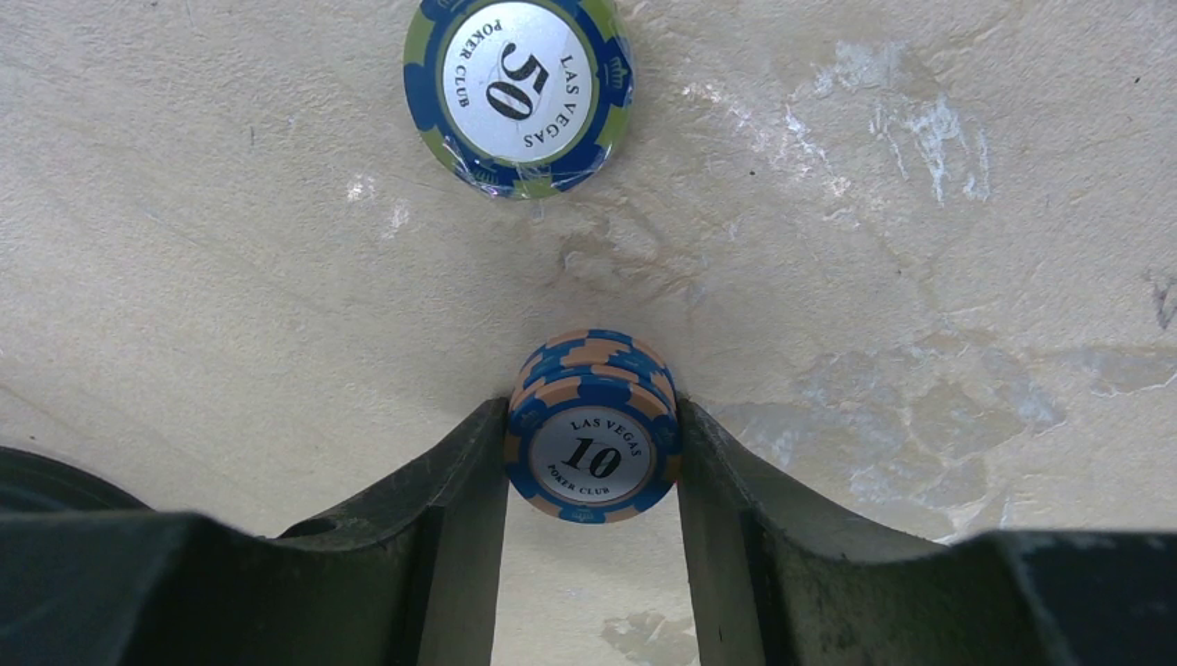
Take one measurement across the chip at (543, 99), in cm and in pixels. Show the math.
True size ≈ 3.9 cm
Edges: (408, 99), (630, 99)
Apparent size = 630 - 408 = 222 px
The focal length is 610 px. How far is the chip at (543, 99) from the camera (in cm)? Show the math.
Depth = focal length · true size / apparent size = 610 · 3.9 / 222 = 10.7 cm
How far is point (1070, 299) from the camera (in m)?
0.136
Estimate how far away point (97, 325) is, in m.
0.141
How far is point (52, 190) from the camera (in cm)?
12.6
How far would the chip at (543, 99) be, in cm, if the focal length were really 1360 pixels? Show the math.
Depth = focal length · true size / apparent size = 1360 · 3.9 / 222 = 23.9 cm
